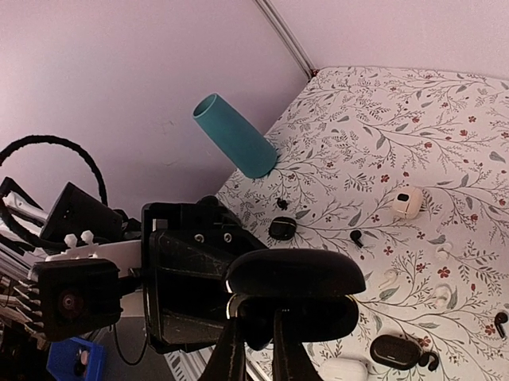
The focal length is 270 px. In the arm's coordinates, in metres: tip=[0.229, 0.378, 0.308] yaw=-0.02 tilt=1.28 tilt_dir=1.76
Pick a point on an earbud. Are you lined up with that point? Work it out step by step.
Earbud: at (425, 359)
Spot straight below the gripper: (390, 361)
Gap right in the picture ≈ 0.042 m
Gap up in the picture ≈ -0.010 m
Picture right, in the arm's axes = (cos(yaw), sin(yaw)) = (cos(-0.02), sin(-0.02)) = (1.000, -0.020)
Picture up, in the arm's axes = (-sin(yaw), cos(yaw)) = (0.020, 1.000)
Move = gap right * picture right + gap up * picture up = 0.042 * (1.000, -0.020) + (-0.010) * (0.020, 1.000) = (0.042, -0.011) m
Target = tip + move = (0.229, 0.378) + (0.042, -0.011) = (0.271, 0.367) m
Distance to move = sqrt(0.042^2 + (-0.011)^2) = 0.043 m
Lined up (within 0.02 m)? 0.043 >= 0.02, so no
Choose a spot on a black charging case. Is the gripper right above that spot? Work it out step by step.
Black charging case: at (394, 352)
Spot straight below the gripper: (390, 361)
Gap right in the picture ≈ 0.008 m
Gap up in the picture ≈ 0.009 m
Picture right, in the arm's axes = (cos(yaw), sin(yaw)) = (cos(-0.02), sin(-0.02)) = (1.000, -0.020)
Picture up, in the arm's axes = (-sin(yaw), cos(yaw)) = (0.020, 1.000)
Move = gap right * picture right + gap up * picture up = 0.008 * (1.000, -0.020) + 0.009 * (0.020, 1.000) = (0.008, 0.009) m
Target = tip + move = (0.229, 0.378) + (0.008, 0.009) = (0.237, 0.387) m
Distance to move = sqrt(0.008^2 + 0.009^2) = 0.012 m
Lined up (within 0.02 m)? 0.012 < 0.02, so yes
